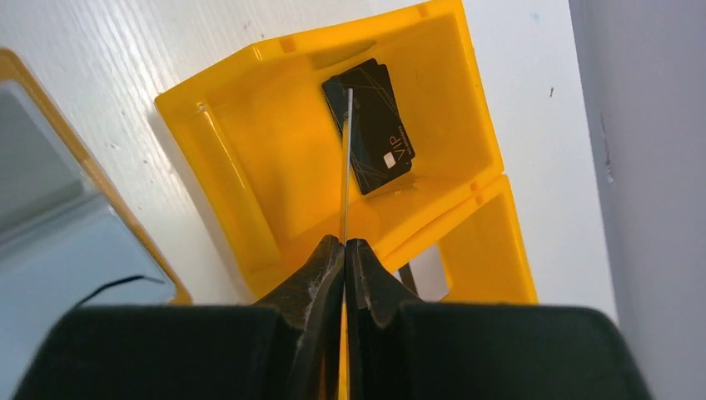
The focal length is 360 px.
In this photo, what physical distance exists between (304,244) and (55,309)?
13.5 centimetres

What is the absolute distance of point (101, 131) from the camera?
188mm

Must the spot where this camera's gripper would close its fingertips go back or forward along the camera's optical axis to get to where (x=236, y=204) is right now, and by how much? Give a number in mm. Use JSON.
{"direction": "forward", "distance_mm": 36}

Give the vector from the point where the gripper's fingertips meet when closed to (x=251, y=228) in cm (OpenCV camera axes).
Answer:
(-5.0, -0.2, 4.0)

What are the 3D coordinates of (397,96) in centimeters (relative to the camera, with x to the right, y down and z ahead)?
(3.6, -7.7, 27.0)

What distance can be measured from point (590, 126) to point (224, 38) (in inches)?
18.15

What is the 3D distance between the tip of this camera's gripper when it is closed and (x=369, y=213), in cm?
8.9

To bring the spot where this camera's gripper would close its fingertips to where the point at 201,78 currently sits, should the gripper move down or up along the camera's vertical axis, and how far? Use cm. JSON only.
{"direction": "up", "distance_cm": 7.2}

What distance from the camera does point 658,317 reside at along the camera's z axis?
20.59 inches

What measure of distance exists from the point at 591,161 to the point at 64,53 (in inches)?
21.52

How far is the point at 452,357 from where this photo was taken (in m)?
0.030

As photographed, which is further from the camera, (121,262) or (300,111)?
(300,111)

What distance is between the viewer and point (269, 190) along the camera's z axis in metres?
0.238

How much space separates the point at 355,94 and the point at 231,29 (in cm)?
9.0

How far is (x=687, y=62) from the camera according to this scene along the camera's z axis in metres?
0.395

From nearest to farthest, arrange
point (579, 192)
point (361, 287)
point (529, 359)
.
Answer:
point (529, 359), point (361, 287), point (579, 192)

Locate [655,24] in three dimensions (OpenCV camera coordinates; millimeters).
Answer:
(347, -197, 404)

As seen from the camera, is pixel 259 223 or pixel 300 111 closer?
pixel 259 223

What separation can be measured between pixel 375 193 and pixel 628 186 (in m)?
0.429

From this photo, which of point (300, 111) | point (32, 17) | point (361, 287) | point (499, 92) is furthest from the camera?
point (499, 92)

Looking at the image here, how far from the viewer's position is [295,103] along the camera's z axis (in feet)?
0.796

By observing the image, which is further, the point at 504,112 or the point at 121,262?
the point at 504,112

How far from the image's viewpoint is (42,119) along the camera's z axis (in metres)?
0.175

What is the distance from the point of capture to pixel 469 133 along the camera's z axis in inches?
9.40

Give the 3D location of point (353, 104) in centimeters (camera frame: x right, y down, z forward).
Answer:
(0.2, -6.7, 25.5)

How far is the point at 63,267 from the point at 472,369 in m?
0.218

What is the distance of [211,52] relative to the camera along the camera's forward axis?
21.5 centimetres
